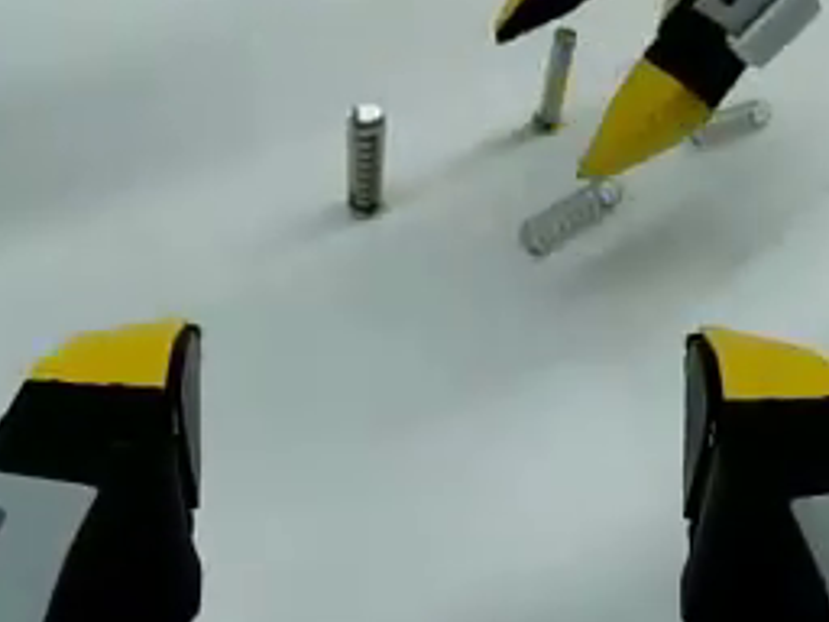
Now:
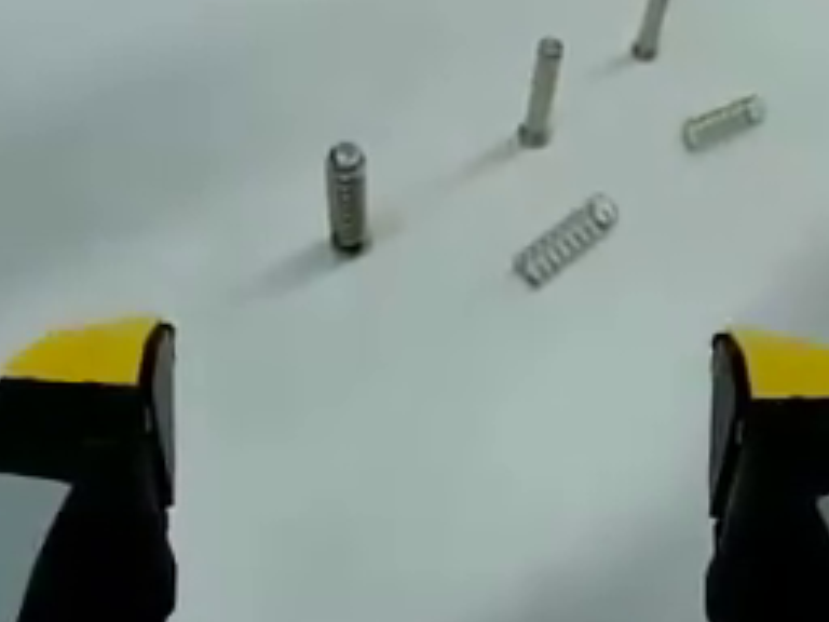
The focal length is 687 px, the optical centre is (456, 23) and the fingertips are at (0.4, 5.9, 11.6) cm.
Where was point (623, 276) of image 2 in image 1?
[624, 257]
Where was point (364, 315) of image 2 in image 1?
[376, 276]
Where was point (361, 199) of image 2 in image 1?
[378, 159]
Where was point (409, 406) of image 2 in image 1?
[411, 359]
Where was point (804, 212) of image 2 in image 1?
[800, 211]
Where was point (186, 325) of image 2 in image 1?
[210, 322]
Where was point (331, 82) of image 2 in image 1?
[357, 65]
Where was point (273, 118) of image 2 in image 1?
[299, 92]
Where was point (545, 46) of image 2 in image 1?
[561, 36]
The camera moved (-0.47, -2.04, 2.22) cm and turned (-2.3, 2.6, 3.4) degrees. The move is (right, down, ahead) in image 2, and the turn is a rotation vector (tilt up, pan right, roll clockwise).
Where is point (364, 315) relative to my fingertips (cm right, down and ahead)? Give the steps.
Match in image 1: (376, 276)
Lens distortion: too large to triangulate
Estimated depth ≈ 25.3 cm
Right of the camera ≈ -3.6 cm
Down from the camera ≈ 11.6 cm
Offset = (right, down, depth) − fingertips = (-3.6, 11.6, 25.3) − (0.4, 5.9, 11.6) = (-4.0, 5.7, 13.7) cm
If I closed now, would that point be between the fingertips? no
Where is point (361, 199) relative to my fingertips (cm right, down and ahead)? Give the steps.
Match in image 1: (378, 159)
Lens distortion: small
With the camera's turn undone = (378, 159) rotated by (2.3, -2.6, -3.4) degrees = (354, 137)
Disparity in y = 137 − 199 = -62 px
Pixels from centre = 137 − 23 = 114 px
Depth = (focal length × move down − pixels from centre × move ahead) / disparity = (687 × (-2.04) − 114 × 2.22) / (-62) = (-1401.48 − 253.08) / (-62) = -1654.56 / (-62) = 26.7 cm
Right of the camera ≈ -3.8 cm
Down from the camera ≈ 7.0 cm
Offset = (right, down, depth) − fingertips = (-3.8, 7.0, 26.7) − (0.4, 5.9, 11.6) = (-4.2, 1.1, 15.1) cm
If I closed now, would that point be between the fingertips? no
